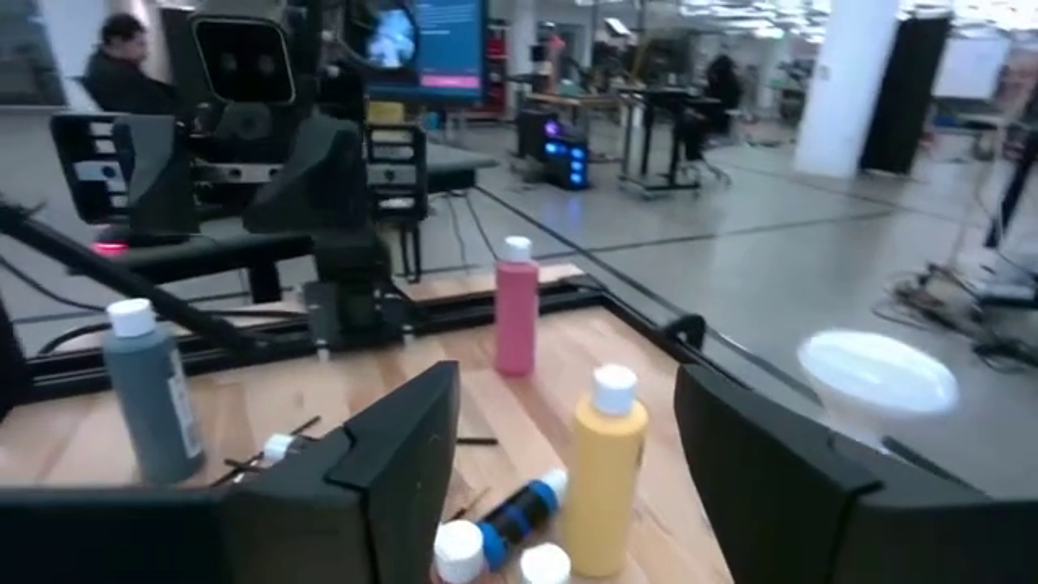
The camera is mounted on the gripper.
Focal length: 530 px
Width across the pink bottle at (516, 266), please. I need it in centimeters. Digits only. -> 4.8
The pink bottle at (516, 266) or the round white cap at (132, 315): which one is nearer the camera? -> round white cap
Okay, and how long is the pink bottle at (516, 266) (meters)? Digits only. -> 0.166
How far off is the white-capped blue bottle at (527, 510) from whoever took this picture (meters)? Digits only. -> 0.409
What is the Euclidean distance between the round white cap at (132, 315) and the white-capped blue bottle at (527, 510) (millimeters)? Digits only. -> 343
